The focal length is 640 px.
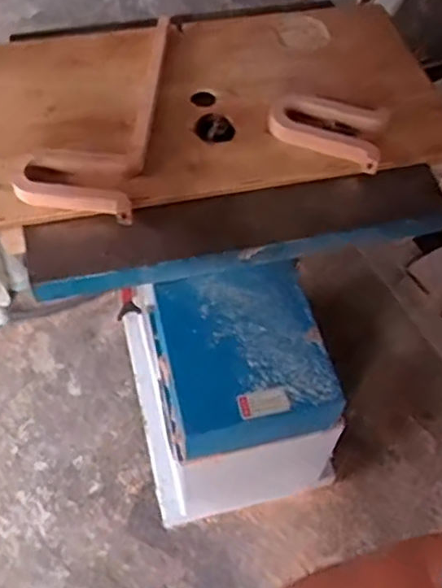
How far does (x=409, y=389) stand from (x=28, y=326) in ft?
3.257

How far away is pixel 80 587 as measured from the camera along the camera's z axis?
1.381 metres

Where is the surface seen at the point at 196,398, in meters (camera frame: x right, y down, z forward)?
(-0.042, 0.176, 1.107)

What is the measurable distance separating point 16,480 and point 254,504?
21.02 inches

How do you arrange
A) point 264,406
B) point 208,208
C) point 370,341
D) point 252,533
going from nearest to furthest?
point 208,208 < point 264,406 < point 252,533 < point 370,341

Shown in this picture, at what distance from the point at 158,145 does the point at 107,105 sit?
11.3 cm

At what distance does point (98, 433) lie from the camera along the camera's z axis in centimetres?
153.1

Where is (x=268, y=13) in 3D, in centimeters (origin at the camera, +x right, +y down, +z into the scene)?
(9.0, -53.3, 117.4)

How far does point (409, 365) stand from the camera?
5.545 feet

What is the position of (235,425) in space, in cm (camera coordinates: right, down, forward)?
(2.4, 21.9, 109.2)

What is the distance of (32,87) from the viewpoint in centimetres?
100.1

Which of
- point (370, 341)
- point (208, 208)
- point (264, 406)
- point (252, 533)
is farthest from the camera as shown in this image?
point (370, 341)

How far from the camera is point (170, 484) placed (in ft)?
4.583

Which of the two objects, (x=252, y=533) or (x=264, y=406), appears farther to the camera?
(x=252, y=533)

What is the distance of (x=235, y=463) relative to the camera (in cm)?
149.8

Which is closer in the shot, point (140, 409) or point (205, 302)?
point (205, 302)

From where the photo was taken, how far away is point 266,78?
43.68 inches

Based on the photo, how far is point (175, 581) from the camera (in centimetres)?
137.6

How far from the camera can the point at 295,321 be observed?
115.8cm

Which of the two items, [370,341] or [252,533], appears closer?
[252,533]

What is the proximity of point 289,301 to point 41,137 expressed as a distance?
52.3 cm

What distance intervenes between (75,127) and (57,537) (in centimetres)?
90.5

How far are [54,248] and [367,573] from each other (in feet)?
2.156
